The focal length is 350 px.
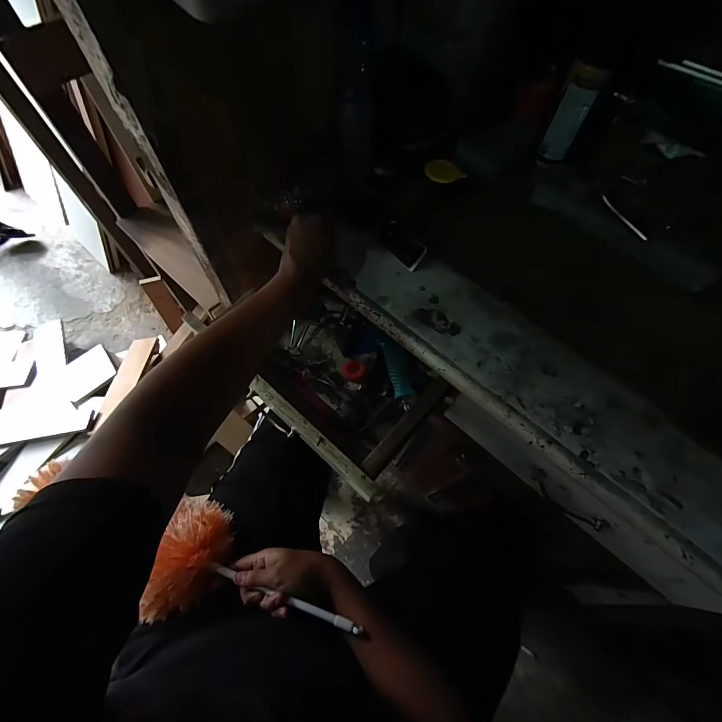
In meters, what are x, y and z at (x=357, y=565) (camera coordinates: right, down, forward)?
(-0.013, 0.630, 1.047)

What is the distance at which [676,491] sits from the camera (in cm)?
39.4

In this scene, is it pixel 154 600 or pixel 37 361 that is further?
pixel 37 361

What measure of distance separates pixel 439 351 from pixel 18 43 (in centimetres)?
94.9

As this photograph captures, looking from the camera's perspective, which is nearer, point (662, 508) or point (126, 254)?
point (662, 508)

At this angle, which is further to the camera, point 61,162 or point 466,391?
point 61,162

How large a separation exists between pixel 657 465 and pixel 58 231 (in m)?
2.479

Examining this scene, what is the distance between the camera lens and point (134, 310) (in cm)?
154.7

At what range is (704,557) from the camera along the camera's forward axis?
0.366 m

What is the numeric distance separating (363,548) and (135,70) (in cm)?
116.8

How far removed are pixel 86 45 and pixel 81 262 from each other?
1.734 m

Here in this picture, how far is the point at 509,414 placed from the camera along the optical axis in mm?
436

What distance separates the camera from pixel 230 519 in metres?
0.519

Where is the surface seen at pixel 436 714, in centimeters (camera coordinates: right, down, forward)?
(8.2, 38.4, 36.7)

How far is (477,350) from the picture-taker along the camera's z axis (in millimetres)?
476

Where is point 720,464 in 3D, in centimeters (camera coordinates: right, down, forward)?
(41.9, 12.1, 40.9)

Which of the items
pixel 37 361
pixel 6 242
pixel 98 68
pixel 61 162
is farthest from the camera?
pixel 6 242

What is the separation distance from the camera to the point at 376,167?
0.579m

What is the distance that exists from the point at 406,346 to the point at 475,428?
0.186 m

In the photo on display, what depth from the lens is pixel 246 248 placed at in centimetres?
61.5

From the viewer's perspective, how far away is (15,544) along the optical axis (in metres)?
0.198

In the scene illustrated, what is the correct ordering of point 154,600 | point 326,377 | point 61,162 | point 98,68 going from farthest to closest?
point 61,162 > point 326,377 > point 154,600 > point 98,68

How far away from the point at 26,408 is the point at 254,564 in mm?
1293
